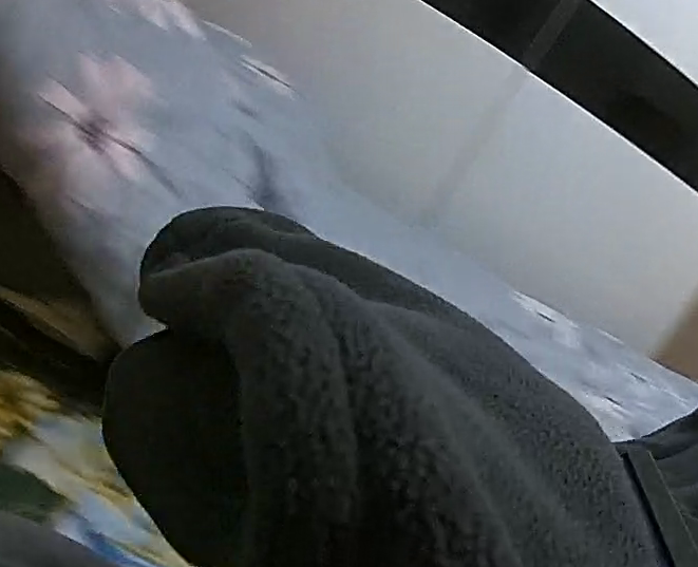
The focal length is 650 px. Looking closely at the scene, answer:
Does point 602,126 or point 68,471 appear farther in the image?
point 602,126

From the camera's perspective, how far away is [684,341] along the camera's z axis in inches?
134.10

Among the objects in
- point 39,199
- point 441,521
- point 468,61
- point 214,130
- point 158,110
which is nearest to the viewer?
point 441,521

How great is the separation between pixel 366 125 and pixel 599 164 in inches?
28.14

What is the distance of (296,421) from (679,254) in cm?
221.2

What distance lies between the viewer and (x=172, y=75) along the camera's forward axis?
0.64 metres

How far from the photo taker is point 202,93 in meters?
0.70

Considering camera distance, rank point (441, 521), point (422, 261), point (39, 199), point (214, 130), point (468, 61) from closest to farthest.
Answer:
point (441, 521), point (39, 199), point (214, 130), point (422, 261), point (468, 61)

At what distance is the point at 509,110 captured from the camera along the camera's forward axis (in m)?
1.77

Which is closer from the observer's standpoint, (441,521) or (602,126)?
(441,521)

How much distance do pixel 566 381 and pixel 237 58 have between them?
34.19 inches

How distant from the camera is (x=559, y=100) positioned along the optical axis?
1763mm

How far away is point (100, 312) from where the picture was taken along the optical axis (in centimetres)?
55.8

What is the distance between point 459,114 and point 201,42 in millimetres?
1167

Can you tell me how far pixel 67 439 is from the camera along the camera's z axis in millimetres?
530

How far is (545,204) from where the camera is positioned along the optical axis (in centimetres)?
188.8

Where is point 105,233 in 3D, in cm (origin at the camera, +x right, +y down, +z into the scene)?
(-20.8, -4.1, 52.5)

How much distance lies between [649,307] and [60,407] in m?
1.98

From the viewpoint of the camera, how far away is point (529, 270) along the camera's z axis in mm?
1969

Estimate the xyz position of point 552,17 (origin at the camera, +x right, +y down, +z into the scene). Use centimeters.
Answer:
(54.7, -75.6, 166.1)

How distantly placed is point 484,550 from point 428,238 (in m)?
1.53

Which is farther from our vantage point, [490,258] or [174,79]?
[490,258]

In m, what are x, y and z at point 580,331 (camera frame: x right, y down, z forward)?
(0.582, 0.122, 1.573)
